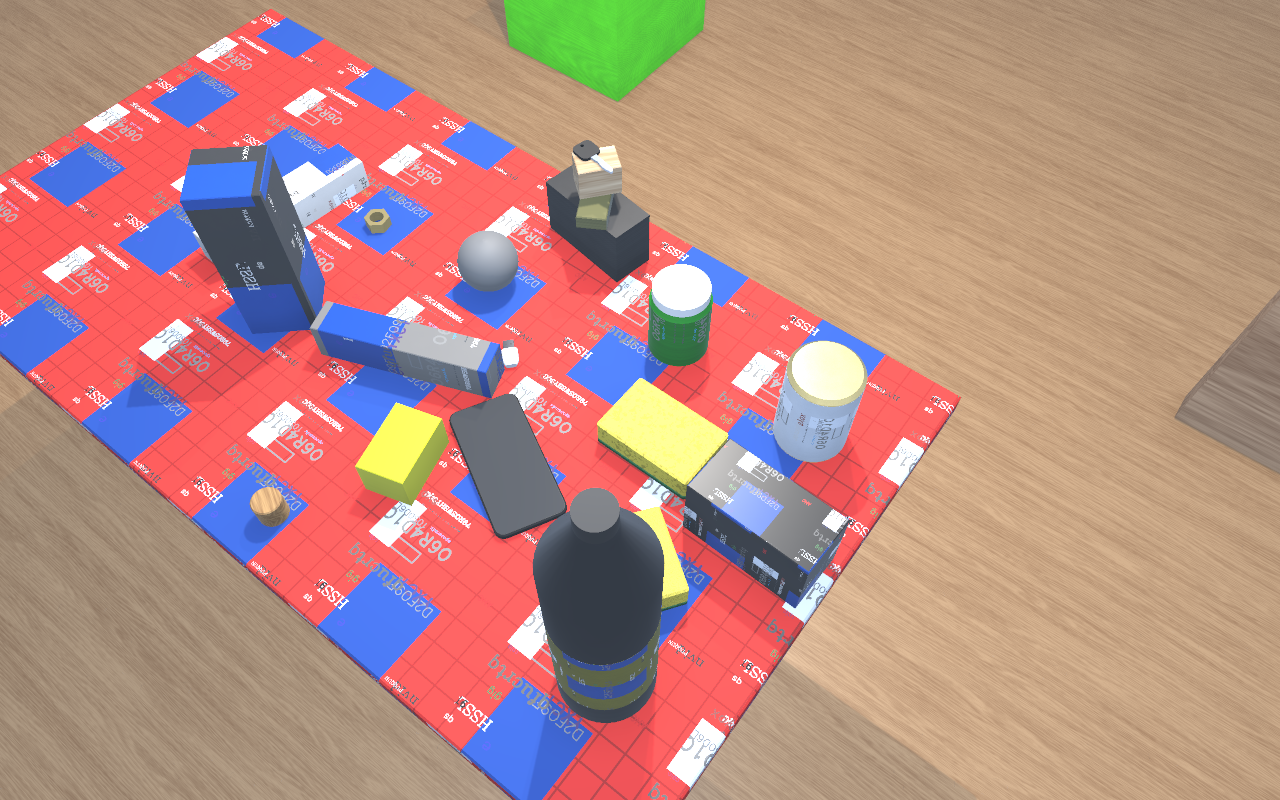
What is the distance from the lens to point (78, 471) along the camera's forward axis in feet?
5.41

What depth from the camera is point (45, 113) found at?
84.82 inches

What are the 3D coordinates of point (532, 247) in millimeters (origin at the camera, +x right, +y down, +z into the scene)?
(-124, -176, 1097)

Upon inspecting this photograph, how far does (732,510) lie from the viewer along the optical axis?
82.1cm

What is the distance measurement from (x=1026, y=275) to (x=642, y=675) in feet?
4.87

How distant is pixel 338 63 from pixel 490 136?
0.850 ft

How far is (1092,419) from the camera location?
1721 mm

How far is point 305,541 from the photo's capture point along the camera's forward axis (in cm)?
89.2

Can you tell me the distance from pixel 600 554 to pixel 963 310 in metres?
1.46

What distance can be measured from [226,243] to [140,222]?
0.940 ft

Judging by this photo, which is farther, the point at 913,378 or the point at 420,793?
the point at 420,793

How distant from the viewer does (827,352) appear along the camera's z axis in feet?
2.89

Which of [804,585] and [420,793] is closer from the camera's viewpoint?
[804,585]

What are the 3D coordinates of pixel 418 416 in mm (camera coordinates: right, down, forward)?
(-214, 16, 915)

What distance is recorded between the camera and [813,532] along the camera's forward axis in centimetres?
81.1

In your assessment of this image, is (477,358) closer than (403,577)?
No

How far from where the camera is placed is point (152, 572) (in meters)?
1.55

